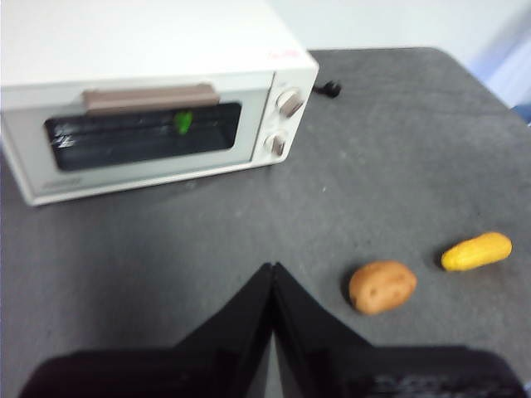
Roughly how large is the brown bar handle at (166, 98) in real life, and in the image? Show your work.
Actual size ≈ 13.1 cm
Edge pixels: (85, 103), (218, 95)
Size in the image = √((218 - 85)² + (103 - 95)²) = 133 px
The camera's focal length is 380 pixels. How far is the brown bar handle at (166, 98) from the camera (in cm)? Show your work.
Distance from the camera = focal length · actual size / size in the image = 380 · 13.1 / 133 = 37.4 cm
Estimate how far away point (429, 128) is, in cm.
81.9
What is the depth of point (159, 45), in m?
0.42
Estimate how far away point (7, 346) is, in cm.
38.7
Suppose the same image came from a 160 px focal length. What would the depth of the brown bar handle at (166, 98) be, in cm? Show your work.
Distance from the camera = focal length · actual size / size in the image = 160 · 13.1 / 133 = 15.8 cm
